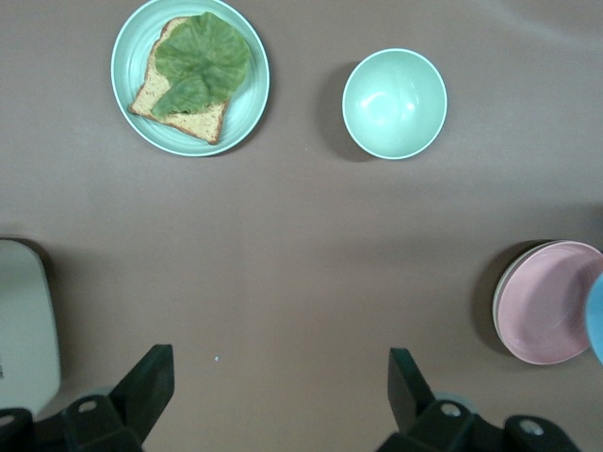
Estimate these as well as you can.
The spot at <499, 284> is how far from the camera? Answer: 0.542 m
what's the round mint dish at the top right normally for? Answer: holding food like soup or cereal
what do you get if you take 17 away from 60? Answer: 60 minus 17 is 43.
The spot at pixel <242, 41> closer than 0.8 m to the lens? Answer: yes
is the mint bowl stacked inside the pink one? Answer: no, it's on its own
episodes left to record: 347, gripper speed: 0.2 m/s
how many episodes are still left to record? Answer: 347 episodes
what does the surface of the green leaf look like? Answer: It's wrinkled, with paler veins running through it.
